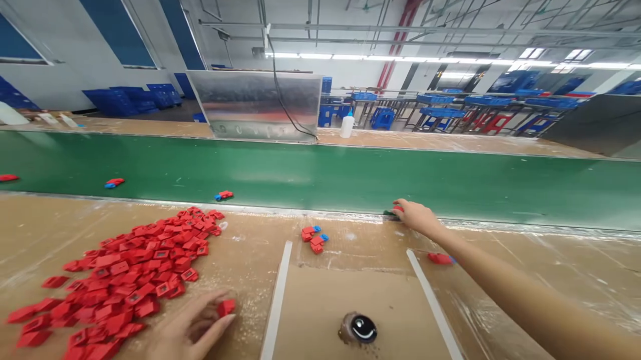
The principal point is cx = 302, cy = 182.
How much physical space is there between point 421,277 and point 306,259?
0.763 ft

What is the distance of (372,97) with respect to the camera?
2755mm

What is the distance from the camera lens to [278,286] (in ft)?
0.96

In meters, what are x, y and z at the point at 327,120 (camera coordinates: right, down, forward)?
(0.553, -1.826, 3.539)

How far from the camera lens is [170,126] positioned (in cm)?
111.7

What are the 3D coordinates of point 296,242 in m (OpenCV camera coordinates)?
(-0.014, 0.184, 0.373)

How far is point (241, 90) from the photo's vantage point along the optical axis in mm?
725

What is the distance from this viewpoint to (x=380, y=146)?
0.92 metres

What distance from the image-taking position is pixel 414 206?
39.5cm

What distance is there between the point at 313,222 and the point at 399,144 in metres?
0.89

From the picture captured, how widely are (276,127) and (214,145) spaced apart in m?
0.38

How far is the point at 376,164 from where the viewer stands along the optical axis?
2.659 ft

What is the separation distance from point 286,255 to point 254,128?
2.794ft

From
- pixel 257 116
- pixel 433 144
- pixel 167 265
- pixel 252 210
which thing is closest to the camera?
pixel 167 265

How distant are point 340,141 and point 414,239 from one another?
0.77 metres

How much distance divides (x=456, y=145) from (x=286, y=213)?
47.86 inches

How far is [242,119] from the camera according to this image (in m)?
0.84

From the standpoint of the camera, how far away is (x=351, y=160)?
0.84 metres

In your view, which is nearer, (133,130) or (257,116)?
(257,116)

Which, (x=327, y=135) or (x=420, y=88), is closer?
(x=327, y=135)

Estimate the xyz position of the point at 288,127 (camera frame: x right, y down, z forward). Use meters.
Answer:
(-0.075, -0.396, 0.862)

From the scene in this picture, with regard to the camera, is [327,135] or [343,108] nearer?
[327,135]

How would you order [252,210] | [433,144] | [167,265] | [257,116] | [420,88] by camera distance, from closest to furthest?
1. [167,265]
2. [252,210]
3. [257,116]
4. [433,144]
5. [420,88]
